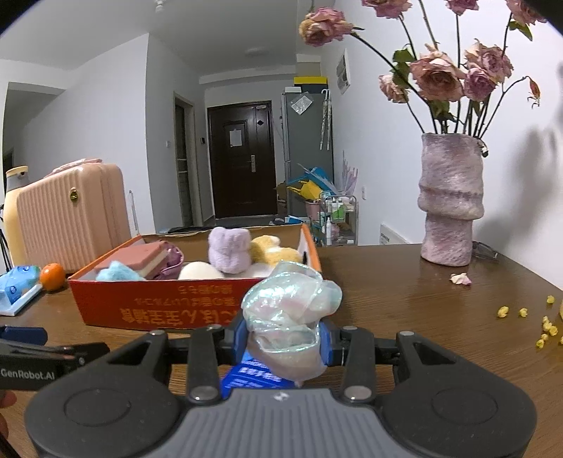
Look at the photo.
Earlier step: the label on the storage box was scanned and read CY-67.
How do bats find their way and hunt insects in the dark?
Many bats use echolocation, making high-pitched calls and listening for the echoes.
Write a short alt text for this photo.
A robot gripper over a dark wooden table with an open red-sided box of soft items and a tall vase of pink flowers in a white-walled room.
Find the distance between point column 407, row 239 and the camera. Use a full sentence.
The distance from the camera to point column 407, row 239 comes out to 109.0 centimeters.
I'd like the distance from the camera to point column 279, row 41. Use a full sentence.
The distance from the camera to point column 279, row 41 comes out to 272.5 centimeters.
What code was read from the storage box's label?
CY-67
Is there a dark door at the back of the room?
Yes, there is.
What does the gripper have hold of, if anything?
It is holding a crumpled, shiny, whitish plastic bag.
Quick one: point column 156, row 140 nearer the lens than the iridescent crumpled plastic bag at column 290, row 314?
no
